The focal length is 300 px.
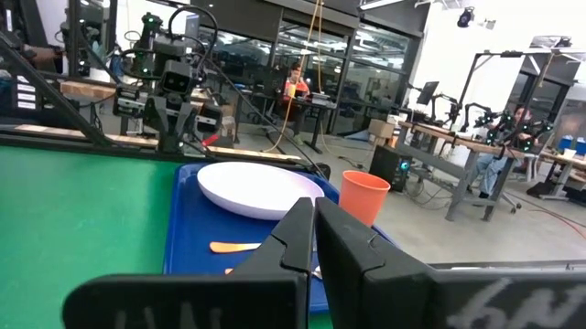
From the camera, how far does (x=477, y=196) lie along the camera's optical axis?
10.366 ft

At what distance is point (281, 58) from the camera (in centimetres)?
452.0

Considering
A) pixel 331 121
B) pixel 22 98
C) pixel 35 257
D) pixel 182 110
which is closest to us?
pixel 35 257

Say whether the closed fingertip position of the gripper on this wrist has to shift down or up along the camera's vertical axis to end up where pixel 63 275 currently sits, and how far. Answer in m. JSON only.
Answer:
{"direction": "down", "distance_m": 0.100}

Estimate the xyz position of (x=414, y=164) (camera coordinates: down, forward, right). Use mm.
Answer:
(16, 3432, 1401)

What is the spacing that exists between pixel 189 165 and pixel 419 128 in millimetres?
3046

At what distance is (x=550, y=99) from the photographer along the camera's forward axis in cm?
459.1

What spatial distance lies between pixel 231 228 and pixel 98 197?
0.221 meters

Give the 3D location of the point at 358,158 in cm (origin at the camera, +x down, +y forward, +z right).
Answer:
(-5.7, 417.5, 91.9)

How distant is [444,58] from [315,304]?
5.117 meters

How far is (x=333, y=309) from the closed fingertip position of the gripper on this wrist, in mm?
34

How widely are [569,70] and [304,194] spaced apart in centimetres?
585.6

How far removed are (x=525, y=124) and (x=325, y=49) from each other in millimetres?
2853

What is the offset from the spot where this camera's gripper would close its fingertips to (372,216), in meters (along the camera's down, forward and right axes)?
(0.069, 0.380, 0.120)

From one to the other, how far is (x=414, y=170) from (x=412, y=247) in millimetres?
1366

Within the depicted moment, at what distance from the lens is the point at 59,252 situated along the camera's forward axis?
13.40 inches

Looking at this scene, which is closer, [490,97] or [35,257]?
[35,257]

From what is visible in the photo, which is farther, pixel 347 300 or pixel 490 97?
pixel 490 97

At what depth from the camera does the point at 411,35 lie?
484.9cm

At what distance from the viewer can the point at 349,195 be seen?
488 mm

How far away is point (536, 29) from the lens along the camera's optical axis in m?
3.886

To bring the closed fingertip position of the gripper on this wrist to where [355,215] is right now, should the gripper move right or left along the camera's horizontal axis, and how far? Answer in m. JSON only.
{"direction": "right", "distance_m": 0.092}

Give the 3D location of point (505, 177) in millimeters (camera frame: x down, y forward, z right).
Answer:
(149, 2905, 2094)

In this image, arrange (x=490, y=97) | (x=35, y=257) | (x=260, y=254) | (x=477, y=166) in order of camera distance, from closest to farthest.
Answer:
(x=260, y=254) < (x=35, y=257) < (x=477, y=166) < (x=490, y=97)

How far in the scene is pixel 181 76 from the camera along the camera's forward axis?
19.93 inches

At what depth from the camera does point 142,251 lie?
0.370 metres
